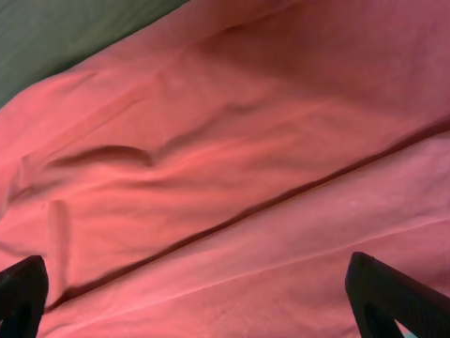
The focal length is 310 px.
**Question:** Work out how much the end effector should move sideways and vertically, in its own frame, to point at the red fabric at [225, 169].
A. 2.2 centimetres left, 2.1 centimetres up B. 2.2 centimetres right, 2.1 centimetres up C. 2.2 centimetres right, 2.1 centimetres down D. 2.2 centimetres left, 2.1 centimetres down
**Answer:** C

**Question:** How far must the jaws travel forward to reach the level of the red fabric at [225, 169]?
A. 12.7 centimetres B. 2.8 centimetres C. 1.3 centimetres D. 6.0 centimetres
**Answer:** A

